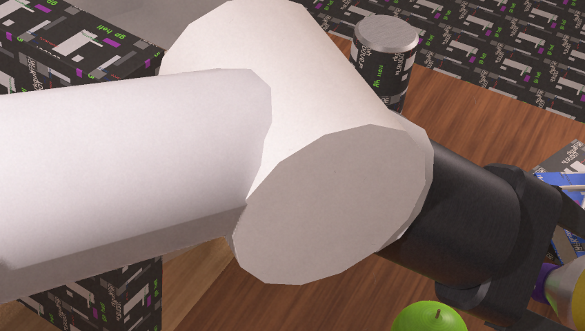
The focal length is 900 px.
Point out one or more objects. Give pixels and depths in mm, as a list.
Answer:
- can [385,56]: 1000 mm

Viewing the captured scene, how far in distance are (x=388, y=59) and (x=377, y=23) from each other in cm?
5.4

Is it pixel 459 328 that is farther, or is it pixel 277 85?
pixel 459 328

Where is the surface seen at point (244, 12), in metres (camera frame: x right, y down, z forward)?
(-0.024, -0.078, 0.460)

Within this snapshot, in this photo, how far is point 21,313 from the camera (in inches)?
32.08

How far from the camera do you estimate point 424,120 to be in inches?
42.75

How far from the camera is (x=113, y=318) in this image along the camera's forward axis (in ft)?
2.426

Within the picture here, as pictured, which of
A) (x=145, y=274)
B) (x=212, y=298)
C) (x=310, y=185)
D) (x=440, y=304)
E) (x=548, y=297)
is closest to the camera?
(x=310, y=185)

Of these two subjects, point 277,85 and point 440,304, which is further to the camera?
point 440,304

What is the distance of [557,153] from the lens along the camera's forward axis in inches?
40.73

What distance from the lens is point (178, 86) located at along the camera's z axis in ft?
1.287

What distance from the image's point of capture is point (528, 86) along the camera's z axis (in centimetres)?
254.1

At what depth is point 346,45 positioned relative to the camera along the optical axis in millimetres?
1188

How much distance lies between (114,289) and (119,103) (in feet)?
1.236

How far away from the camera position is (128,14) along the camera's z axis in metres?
1.183

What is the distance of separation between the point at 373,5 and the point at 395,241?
2364mm

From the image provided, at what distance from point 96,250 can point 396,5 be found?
253.2 centimetres

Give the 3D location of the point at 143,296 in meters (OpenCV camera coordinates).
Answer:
(-0.124, 0.109, 0.754)
